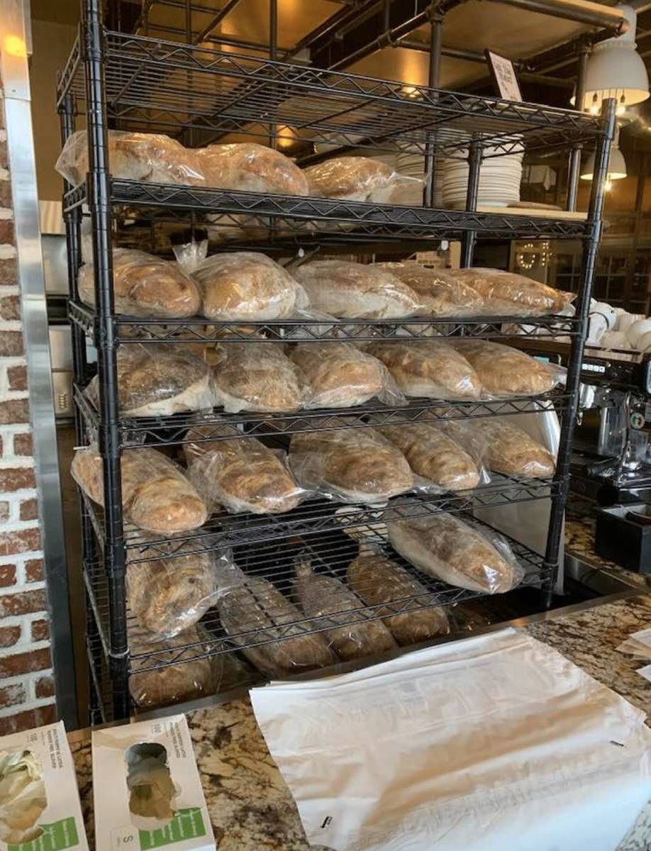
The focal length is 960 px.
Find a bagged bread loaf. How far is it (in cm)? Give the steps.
Position in the image: (132, 159)
Edges: (59, 154), (197, 162)
Span in the image = sqrt((197 - 59)^2 + (162 - 154)^2) = 138 px
Real span ≈ 27.5 cm
Distance from the camera = focal length * real span / span in the image = 960 * 27.5 / 138 = 191.3 cm
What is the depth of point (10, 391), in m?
2.44
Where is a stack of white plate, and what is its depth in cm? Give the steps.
Position in the image: (489, 181)
Edges: (442, 186), (522, 176)
Span in the image = sqrt((522 - 442)^2 + (186 - 176)^2) = 81 px
Real span ≈ 24.0 cm
Distance from the camera = focal length * real span / span in the image = 960 * 24.0 / 81 = 284.4 cm
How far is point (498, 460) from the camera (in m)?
2.43
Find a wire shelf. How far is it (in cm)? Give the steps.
Position in the image: (305, 103)
Edges: (62, 74), (598, 133)
Span in the image = sqrt((598 - 62)^2 + (133 - 74)^2) = 539 px
Real span ≈ 122.5 cm
Distance from the camera = focal length * real span / span in the image = 960 * 122.5 / 539 = 218.2 cm
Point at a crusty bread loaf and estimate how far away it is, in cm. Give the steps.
Position in the image: (144, 489)
Edges: (74, 457), (207, 516)
Span in the image = sqrt((207 - 74)^2 + (516 - 457)^2) = 145 px
Real span ≈ 30.2 cm
Distance from the camera = focal length * real span / span in the image = 960 * 30.2 / 145 = 199.9 cm
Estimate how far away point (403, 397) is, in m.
2.27
